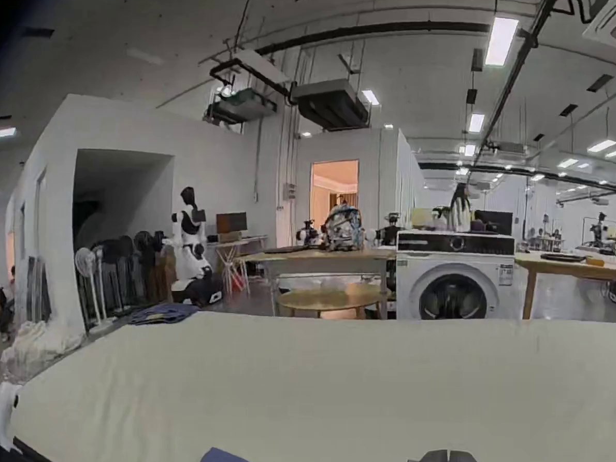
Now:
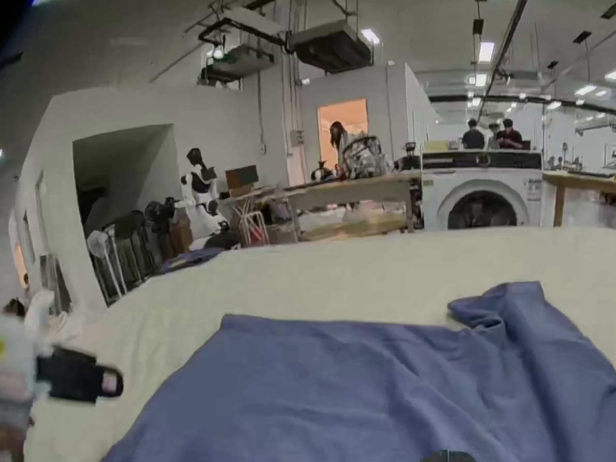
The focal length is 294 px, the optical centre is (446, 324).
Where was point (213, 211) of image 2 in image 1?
[198, 255]
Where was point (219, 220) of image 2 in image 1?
[203, 265]
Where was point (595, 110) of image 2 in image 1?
[576, 182]
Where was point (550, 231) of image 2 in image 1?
[514, 328]
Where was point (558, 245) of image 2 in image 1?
[519, 345]
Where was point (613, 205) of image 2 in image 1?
[587, 280]
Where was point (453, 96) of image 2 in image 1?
[442, 163]
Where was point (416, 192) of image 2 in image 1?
[392, 268]
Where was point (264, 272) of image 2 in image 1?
[233, 349]
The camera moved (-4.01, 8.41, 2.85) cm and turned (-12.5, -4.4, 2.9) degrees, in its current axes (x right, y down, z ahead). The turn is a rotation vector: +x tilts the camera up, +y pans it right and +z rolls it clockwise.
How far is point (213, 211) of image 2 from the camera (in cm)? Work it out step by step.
In image 1: (198, 255)
Lens distortion: too large to triangulate
Depth ≈ 277.3 cm
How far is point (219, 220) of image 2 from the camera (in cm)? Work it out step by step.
In image 1: (203, 265)
Lens distortion: too large to triangulate
Depth ≈ 286.3 cm
